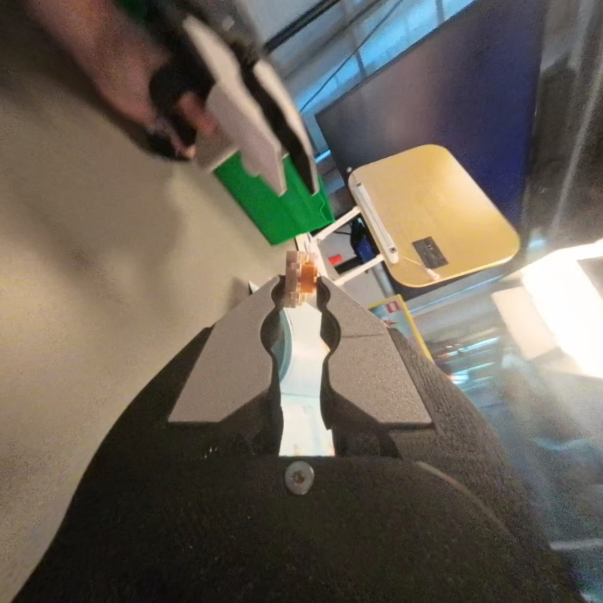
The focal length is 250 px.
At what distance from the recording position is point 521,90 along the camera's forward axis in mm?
1199

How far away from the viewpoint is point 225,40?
167 millimetres

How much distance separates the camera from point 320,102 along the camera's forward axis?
7.805 ft

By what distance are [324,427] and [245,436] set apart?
248mm

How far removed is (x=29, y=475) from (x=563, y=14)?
3.315 meters

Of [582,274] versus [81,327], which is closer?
[81,327]

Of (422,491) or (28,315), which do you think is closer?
(422,491)

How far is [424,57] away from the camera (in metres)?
1.081

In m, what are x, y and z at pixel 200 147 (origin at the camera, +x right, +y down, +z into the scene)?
(-0.069, -0.104, 0.173)

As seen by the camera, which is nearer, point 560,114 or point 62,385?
point 62,385

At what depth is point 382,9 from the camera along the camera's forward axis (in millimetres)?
1983

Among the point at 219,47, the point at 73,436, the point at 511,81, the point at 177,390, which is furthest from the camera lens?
the point at 511,81

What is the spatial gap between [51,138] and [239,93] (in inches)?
4.41

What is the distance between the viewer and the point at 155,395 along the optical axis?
7.1 cm

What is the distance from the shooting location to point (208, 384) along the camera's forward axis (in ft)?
0.242

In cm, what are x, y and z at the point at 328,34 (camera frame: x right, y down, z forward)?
(21.7, -214.7, 205.0)

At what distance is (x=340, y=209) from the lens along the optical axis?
114.04 inches

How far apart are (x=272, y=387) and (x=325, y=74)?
296.8cm

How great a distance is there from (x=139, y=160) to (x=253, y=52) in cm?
11.9

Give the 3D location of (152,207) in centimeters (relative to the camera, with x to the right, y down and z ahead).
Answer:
(-11.5, -7.2, 19.7)

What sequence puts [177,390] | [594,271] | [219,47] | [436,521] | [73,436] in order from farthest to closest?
[594,271] → [219,47] → [73,436] → [177,390] → [436,521]

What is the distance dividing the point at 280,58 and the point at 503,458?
2.917 meters

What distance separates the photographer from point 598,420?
11.278 ft
